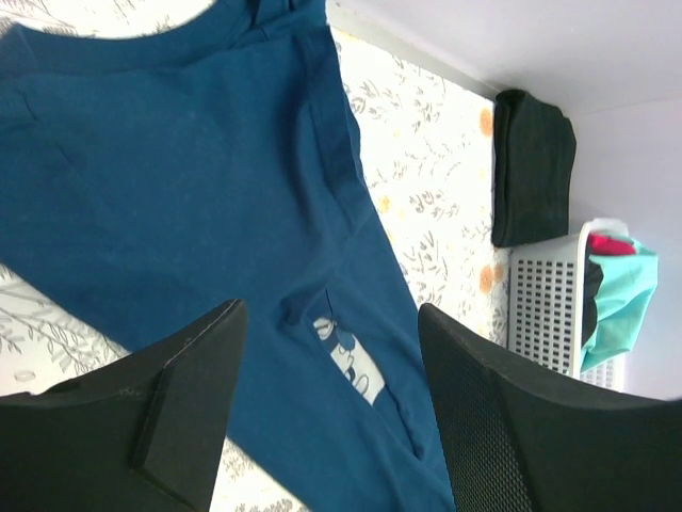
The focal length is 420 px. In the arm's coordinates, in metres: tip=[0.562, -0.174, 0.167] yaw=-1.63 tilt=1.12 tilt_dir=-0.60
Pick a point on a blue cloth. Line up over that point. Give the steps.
Blue cloth: pixel (181, 170)
Going straight down, the gripper lands at: (166, 291)
Error right in the picture ~ 0.008 m
Error up in the picture ~ 0.071 m
Picture right, in the arm's axes = (cos(yaw), sin(yaw)) = (cos(-1.63), sin(-1.63)) = (-0.059, -0.998)
Picture up, in the arm's axes = (-sin(yaw), cos(yaw)) = (0.998, -0.059)
Move = error right * picture right + error up * picture up = 0.008 * (-0.059, -0.998) + 0.071 * (0.998, -0.059) = (0.070, -0.012) m
New position = tip + move = (0.562, -0.174) + (0.070, -0.012) = (0.632, -0.186) m
Length of the move = sqrt(0.070**2 + (-0.012)**2) = 0.071 m
Lined up already (within 0.02 m)? 0.071 >= 0.02, so no
